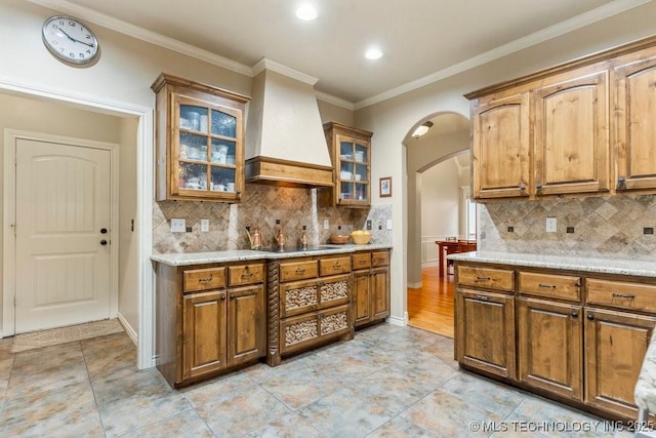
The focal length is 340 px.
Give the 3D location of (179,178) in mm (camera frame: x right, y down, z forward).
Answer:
(-1216, -328, 2762)

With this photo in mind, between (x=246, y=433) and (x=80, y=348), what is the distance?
230cm

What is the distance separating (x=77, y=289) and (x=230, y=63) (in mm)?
3173

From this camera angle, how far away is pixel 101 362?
9.57 ft

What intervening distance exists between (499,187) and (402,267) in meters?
1.59

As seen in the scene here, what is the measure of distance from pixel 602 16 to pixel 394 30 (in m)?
1.55

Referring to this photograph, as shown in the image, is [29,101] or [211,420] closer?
[211,420]

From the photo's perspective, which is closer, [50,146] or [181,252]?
[181,252]

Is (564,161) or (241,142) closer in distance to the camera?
(564,161)

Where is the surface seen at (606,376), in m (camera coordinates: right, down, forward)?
(1.68, 0.96, 2.04)

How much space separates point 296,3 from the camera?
2508 mm

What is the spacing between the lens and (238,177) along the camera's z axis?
304 centimetres

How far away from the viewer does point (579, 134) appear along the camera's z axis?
241cm

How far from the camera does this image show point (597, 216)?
2.61 m

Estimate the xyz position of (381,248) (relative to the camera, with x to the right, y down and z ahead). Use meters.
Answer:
(0.63, 0.35, 3.95)

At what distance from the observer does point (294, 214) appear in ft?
12.9

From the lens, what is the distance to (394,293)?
4.08m

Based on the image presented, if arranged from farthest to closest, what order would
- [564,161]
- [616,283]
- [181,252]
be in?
[181,252] → [564,161] → [616,283]

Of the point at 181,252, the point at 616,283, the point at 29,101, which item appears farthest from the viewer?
the point at 29,101

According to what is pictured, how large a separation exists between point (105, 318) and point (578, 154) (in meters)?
5.15

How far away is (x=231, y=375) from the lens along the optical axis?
2.69 metres

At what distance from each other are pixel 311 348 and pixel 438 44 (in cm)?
307

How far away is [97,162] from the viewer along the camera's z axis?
4082mm
